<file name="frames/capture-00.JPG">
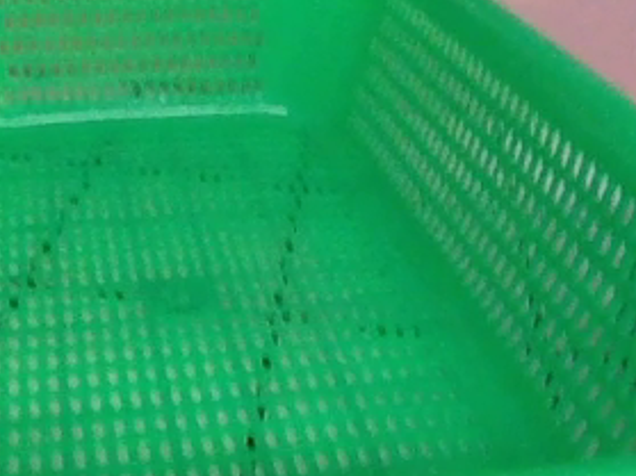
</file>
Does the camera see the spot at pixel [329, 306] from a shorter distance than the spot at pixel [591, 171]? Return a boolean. False
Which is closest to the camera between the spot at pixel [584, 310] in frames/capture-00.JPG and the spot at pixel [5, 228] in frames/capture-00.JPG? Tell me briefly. Going with the spot at pixel [584, 310] in frames/capture-00.JPG.
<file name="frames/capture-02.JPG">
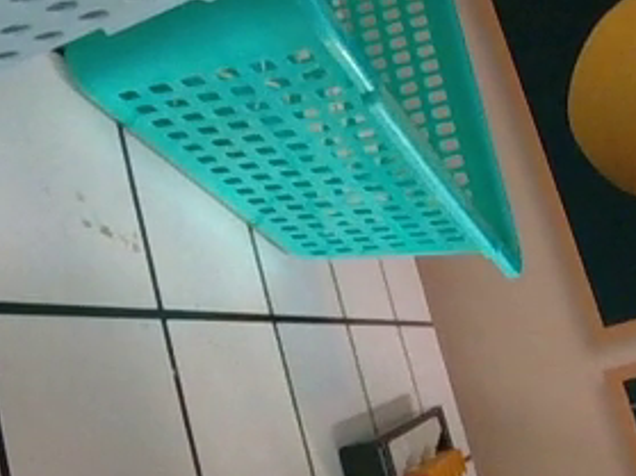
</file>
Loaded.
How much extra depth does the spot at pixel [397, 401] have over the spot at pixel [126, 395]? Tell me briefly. About 26.1 centimetres further away.
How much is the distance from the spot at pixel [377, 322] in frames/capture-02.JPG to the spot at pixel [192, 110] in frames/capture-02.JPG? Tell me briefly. Close to 27.6 centimetres.
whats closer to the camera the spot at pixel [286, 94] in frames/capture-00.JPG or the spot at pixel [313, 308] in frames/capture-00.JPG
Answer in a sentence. The spot at pixel [313, 308] in frames/capture-00.JPG is nearer the lens.
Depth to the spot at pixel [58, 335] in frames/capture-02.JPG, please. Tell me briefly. Depth: 26.9 centimetres.
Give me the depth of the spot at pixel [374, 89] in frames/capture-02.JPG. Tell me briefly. 28.4 centimetres.
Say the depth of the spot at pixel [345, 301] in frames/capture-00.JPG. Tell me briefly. Approximately 34.7 centimetres.
